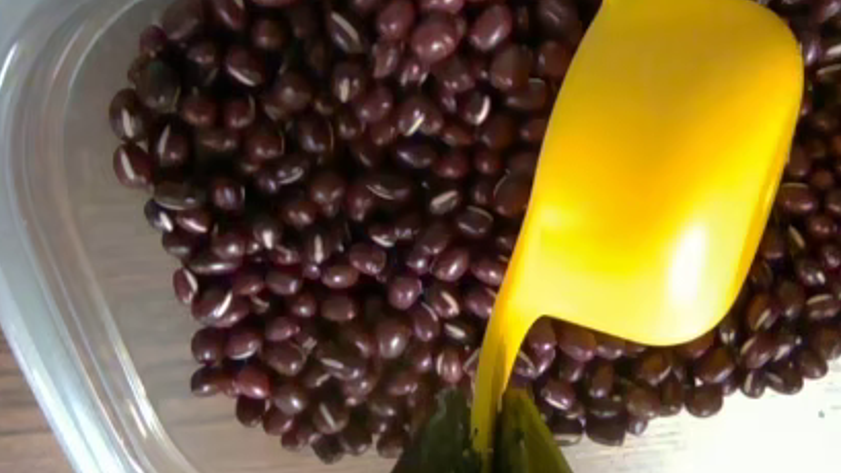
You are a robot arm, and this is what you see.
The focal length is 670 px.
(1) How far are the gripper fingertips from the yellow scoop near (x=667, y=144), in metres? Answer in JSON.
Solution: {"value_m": 0.047}
